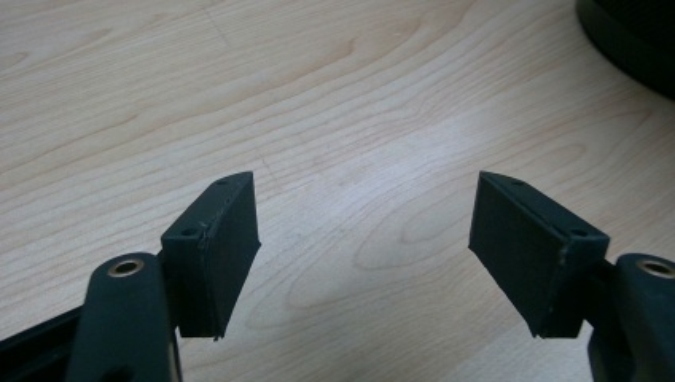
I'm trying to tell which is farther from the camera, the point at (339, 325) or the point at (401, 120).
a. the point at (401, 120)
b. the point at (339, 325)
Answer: a
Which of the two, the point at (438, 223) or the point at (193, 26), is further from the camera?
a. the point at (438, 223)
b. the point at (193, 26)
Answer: b
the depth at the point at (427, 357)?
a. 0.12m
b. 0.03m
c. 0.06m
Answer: a
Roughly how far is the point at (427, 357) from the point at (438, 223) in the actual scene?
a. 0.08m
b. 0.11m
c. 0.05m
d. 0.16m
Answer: c
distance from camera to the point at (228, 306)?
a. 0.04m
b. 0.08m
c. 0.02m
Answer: b
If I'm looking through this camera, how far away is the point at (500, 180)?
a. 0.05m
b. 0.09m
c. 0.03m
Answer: b
